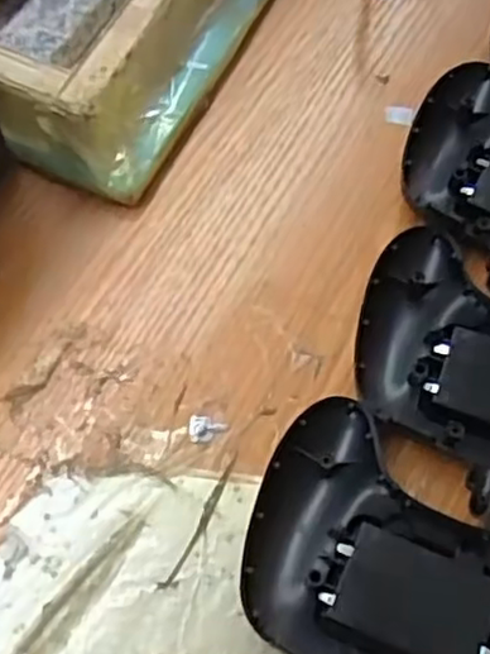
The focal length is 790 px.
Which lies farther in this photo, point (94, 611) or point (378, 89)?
point (378, 89)

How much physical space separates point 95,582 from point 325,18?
0.295 meters

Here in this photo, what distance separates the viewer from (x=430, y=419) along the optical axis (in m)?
0.301

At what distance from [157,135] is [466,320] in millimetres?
155

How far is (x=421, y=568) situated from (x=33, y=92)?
0.778ft

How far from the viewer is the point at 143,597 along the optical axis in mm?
273

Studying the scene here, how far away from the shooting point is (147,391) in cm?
31.1

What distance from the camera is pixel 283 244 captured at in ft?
1.131

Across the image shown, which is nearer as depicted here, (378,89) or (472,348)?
(472,348)

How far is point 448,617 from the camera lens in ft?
0.855

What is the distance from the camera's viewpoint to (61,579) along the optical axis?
275mm

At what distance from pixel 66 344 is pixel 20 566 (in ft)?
0.289

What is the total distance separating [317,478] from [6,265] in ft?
0.526

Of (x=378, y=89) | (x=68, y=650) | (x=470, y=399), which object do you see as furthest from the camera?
(x=378, y=89)

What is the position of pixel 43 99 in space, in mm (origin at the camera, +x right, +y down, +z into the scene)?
(-82, -93, 325)

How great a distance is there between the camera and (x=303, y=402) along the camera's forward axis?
0.310 metres

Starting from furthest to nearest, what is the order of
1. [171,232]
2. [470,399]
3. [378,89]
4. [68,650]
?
[378,89] → [171,232] → [470,399] → [68,650]

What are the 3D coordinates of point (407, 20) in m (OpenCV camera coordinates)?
(0.082, -0.155, 0.407)

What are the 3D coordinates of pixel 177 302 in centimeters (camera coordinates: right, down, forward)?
(-2.8, -1.0, 32.8)

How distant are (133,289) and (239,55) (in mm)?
135

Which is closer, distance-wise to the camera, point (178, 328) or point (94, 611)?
point (94, 611)

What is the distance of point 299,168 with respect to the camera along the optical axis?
1.192 ft

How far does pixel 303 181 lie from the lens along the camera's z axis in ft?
1.182
